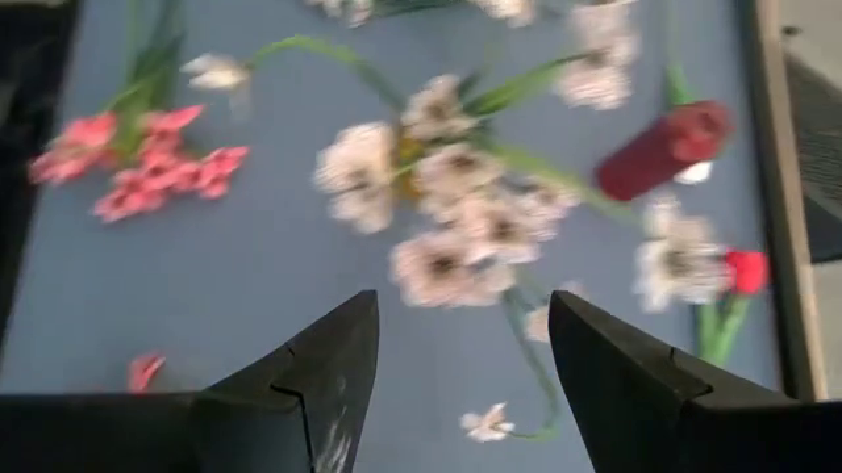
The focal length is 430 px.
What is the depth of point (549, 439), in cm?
38.9
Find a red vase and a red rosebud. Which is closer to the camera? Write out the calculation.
Red vase: at (682, 142), depth ≈ 33.5 cm
Red rosebud: at (746, 263), depth ≈ 43.2 cm
Depths: 33.5 < 43.2
Closer to the camera: red vase
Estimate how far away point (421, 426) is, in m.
0.383
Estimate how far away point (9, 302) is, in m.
0.379
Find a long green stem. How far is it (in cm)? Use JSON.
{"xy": [547, 431], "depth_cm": 39.1}
